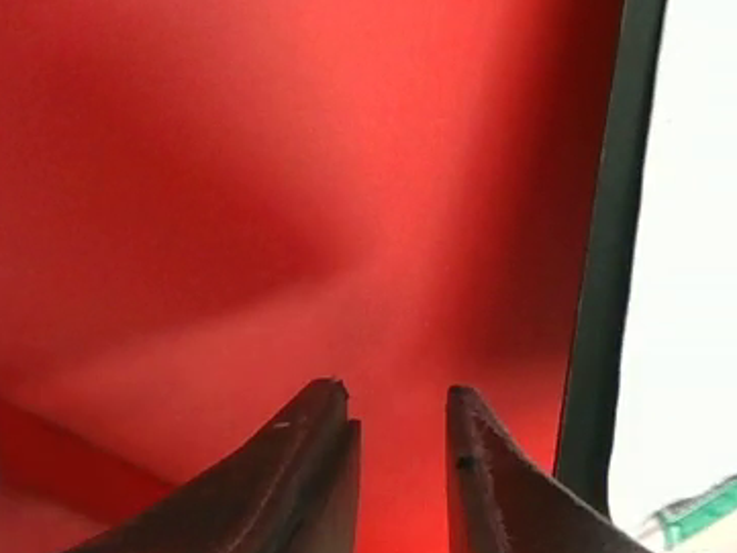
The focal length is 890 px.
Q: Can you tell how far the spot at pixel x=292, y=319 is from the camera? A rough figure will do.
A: The spot at pixel x=292, y=319 sits about 17 centimeters away.
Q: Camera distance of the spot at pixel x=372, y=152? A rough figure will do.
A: That's 17 centimeters.
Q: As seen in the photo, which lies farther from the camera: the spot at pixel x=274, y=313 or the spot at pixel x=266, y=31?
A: I'd go with the spot at pixel x=274, y=313.
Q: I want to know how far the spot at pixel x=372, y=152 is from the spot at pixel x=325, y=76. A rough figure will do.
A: It's about 2 centimeters.
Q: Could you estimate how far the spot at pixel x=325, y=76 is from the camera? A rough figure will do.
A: Depth: 15 centimeters.
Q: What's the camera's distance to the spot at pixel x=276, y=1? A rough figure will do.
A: The camera is 14 centimeters from the spot at pixel x=276, y=1.
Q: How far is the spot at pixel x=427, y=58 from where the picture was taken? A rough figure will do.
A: 16 centimeters, roughly.
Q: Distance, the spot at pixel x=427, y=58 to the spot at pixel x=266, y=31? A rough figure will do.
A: Somewhere around 3 centimeters.
